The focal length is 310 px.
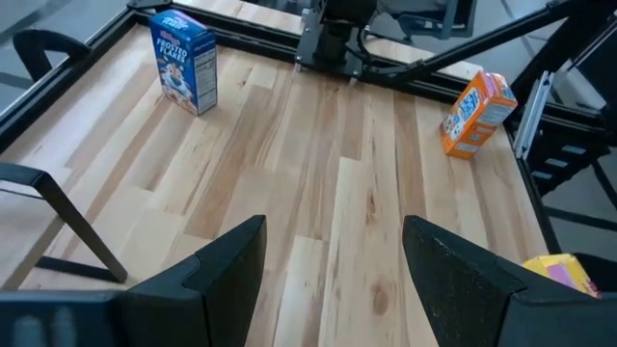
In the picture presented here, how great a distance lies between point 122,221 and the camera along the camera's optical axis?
351mm

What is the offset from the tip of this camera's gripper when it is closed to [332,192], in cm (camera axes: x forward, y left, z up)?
(32.2, -2.0, -0.3)

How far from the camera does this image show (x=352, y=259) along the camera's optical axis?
0.378 m

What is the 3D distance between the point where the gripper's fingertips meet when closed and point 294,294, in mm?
257

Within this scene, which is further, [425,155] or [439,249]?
[425,155]

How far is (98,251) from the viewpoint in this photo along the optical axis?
251 millimetres

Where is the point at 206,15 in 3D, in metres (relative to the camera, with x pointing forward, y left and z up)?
(0.603, 0.202, 0.312)

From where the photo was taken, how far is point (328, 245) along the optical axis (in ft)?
1.257

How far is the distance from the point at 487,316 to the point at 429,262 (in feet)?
0.079

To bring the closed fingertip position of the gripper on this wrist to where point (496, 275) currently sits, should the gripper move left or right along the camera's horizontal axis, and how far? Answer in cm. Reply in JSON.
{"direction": "right", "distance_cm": 2.9}

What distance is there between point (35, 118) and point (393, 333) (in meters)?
0.518

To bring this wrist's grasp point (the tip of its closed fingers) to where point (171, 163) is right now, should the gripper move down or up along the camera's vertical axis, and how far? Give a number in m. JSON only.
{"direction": "up", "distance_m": 0.036}

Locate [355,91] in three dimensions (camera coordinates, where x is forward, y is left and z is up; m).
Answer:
(0.580, -0.083, 0.158)

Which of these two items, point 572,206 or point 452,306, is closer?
point 452,306

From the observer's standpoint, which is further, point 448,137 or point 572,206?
point 572,206

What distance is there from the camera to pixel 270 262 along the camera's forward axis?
0.356 m

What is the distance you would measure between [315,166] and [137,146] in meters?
0.244

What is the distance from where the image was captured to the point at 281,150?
0.459 m

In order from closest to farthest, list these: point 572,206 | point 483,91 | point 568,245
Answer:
1. point 483,91
2. point 568,245
3. point 572,206

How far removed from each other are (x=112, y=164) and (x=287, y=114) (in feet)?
0.847

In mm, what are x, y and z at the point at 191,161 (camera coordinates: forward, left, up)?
(418, 159, 20)

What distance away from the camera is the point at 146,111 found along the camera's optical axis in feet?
1.491

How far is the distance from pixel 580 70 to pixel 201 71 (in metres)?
3.555

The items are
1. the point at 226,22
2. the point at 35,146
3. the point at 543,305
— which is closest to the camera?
the point at 543,305

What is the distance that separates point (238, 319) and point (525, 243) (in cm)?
49.6

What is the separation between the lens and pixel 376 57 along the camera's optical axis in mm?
627

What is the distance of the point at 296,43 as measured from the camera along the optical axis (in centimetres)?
61.5
